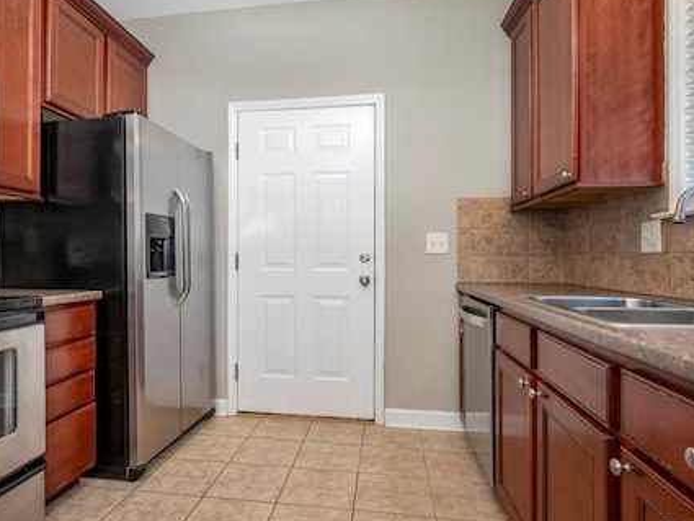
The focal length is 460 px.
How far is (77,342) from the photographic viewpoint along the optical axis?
1.86 metres

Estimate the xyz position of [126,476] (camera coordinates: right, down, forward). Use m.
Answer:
(-1.00, 0.97, 1.97)

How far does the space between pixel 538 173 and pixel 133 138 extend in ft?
6.15

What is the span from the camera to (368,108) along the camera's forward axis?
287 cm

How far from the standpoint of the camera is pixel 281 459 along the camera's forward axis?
2.28 m

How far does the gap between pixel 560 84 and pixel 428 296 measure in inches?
51.4

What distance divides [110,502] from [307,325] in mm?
1430

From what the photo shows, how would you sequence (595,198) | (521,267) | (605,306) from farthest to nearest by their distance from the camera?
1. (521,267)
2. (595,198)
3. (605,306)

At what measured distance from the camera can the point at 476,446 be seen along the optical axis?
2.23m

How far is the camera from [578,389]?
3.60ft

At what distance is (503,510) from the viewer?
71.0 inches

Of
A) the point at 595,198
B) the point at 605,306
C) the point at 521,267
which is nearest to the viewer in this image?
the point at 605,306

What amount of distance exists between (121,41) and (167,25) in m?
0.43

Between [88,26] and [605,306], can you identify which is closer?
[605,306]

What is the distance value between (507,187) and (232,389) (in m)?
2.09

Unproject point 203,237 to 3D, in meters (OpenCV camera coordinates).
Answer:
(-0.88, -0.14, 2.72)

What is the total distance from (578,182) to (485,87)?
116 cm

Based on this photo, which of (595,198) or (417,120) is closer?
(595,198)

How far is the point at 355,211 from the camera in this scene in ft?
9.37

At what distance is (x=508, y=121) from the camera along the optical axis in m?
2.81

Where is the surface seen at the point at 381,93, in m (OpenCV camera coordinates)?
(0.19, -1.01, 2.86)

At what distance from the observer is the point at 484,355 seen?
6.47ft

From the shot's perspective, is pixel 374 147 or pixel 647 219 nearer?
pixel 647 219
